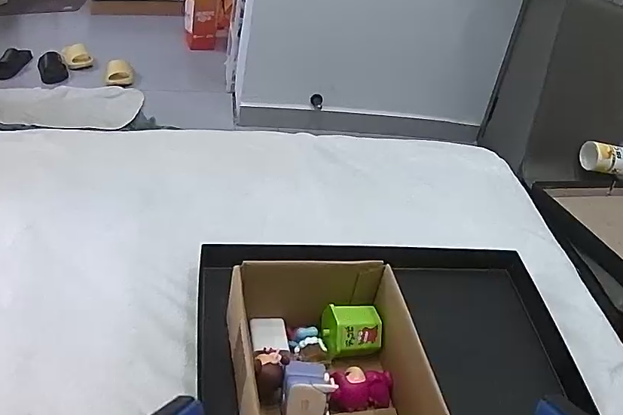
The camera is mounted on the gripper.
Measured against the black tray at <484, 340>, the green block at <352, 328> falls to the left in the image.
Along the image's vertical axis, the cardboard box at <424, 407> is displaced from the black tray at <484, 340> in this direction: down.
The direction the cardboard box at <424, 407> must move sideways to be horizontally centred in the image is left.
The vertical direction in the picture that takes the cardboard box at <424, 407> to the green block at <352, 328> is up.
